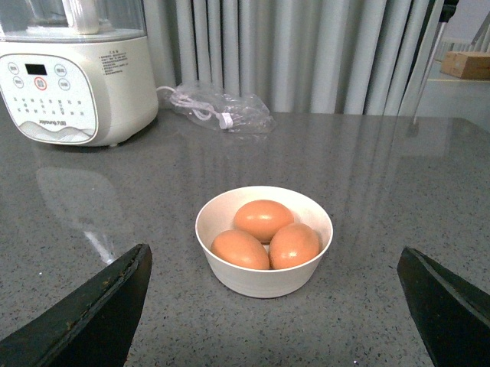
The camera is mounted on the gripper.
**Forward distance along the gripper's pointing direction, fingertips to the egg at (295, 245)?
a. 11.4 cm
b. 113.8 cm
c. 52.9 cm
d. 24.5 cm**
a

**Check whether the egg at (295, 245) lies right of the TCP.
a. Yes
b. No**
a

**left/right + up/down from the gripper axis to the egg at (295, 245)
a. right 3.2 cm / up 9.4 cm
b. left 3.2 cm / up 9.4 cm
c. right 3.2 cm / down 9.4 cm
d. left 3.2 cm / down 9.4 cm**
c

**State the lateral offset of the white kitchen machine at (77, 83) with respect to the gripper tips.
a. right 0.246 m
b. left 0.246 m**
b

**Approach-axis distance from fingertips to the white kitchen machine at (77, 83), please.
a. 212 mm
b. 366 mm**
b

